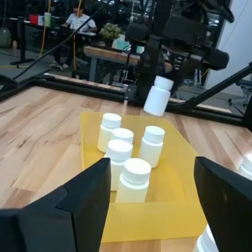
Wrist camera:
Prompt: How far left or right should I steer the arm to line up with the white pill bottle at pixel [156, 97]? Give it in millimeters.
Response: right: 30

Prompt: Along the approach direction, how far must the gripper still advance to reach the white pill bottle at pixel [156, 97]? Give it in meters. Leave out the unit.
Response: 0.320

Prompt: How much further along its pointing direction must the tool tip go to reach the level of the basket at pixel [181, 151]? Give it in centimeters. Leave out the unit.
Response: 27.5

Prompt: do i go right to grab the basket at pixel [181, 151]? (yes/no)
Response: yes

